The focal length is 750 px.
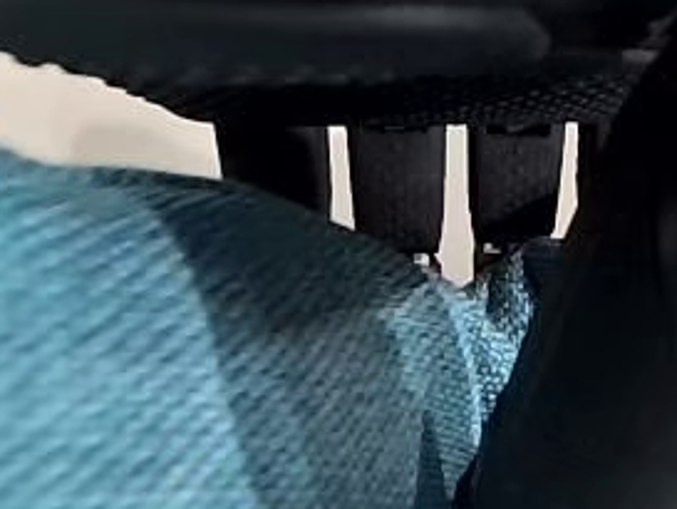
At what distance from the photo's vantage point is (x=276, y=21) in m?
0.065

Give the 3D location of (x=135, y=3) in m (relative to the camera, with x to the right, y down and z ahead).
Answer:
(-0.016, -0.021, 0.065)

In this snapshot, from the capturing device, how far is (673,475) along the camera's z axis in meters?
0.063

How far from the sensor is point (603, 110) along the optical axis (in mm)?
85

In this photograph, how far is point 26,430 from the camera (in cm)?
7.2

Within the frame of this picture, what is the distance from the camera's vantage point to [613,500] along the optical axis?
0.068 m

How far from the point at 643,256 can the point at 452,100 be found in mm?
31

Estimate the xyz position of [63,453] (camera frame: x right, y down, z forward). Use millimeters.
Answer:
(-23, 17, 74)

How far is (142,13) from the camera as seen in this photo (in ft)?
0.217

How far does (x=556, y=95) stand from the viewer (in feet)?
0.271

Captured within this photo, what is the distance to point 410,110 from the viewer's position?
83 mm

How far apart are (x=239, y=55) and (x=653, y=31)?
39 mm

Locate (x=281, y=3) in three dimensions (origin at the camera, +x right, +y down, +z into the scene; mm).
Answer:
(-5, -21, 64)

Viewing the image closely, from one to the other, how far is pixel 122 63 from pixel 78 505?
0.129 feet

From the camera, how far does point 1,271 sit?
7.5cm
